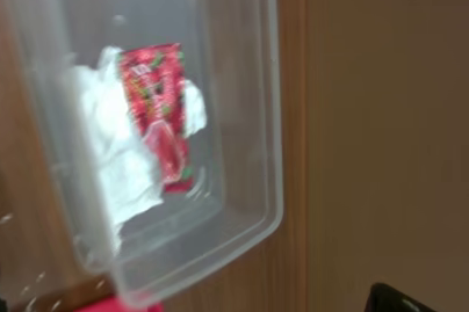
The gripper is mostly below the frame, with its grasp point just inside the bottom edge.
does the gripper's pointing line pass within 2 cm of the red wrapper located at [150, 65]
no
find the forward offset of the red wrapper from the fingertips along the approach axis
about 25.9 cm
